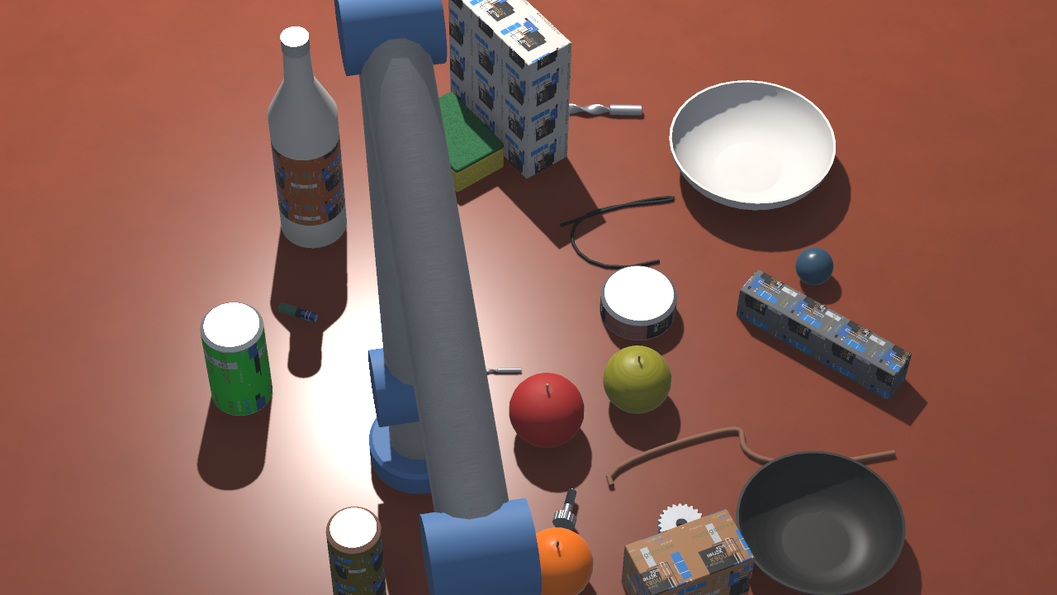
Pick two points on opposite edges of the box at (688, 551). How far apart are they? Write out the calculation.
Real size ≈ 12.5 cm
Edges: (624, 551), (751, 551)
Size in the image = 751 - 624 = 127 px
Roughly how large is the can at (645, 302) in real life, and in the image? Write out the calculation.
Real size ≈ 8.3 cm
Edges: (601, 300), (676, 305)
Size in the image = √((676 - 601)² + (305 - 300)²) = 75 px
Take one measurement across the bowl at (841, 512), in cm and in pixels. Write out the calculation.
Real size ≈ 16.0 cm
Edges: (753, 554), (891, 490)
Size in the image = √((891 - 753)² + (554 - 490)²) = 152 px
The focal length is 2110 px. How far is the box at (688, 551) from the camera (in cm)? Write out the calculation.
Distance from the camera = focal length × real size / size in the image = 2110 × 12.5 / 127 = 207.7 cm
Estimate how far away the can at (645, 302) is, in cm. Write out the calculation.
Distance from the camera = focal length × real size / size in the image = 2110 × 8.3 / 75 = 233.5 cm
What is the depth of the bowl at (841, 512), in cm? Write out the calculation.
Distance from the camera = focal length × real size / size in the image = 2110 × 16.0 / 152 = 222.1 cm
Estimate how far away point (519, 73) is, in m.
2.368
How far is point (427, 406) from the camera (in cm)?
172.6
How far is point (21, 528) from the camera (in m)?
2.182
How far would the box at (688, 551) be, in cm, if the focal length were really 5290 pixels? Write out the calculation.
Distance from the camera = focal length × real size / size in the image = 5290 × 12.5 / 127 = 520.7 cm
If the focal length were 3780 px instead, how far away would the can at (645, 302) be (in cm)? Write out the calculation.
Distance from the camera = focal length × real size / size in the image = 3780 × 8.3 / 75 = 418.3 cm
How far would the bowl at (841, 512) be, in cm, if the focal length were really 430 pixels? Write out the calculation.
Distance from the camera = focal length × real size / size in the image = 430 × 16.0 / 152 = 45.3 cm
